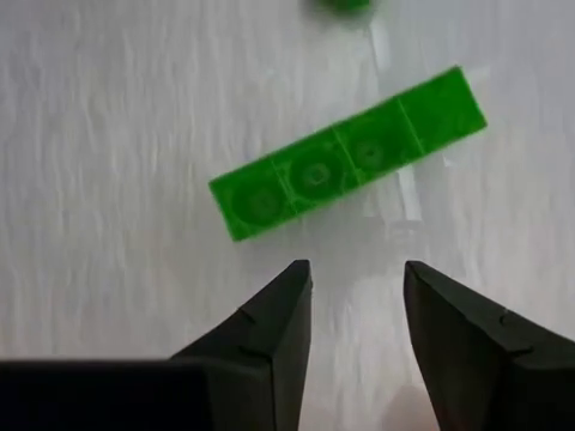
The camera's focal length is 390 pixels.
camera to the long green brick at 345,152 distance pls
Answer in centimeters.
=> ~17.7cm
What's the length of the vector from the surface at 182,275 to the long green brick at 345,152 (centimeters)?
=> ~11.6cm
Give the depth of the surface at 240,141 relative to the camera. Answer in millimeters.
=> ~220mm
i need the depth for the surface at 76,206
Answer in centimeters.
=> ~23.0cm
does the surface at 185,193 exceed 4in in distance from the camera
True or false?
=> True
